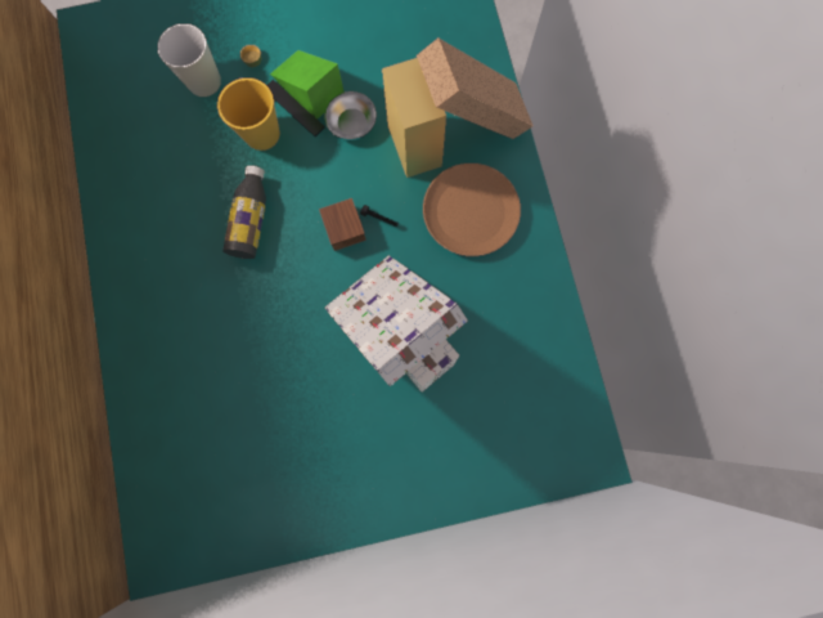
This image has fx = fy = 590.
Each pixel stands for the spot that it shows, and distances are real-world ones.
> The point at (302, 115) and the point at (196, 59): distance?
0.216 m
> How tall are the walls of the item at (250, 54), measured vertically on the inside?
0.013 m
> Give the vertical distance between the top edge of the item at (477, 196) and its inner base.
0.014 m
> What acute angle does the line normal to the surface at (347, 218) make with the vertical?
0°
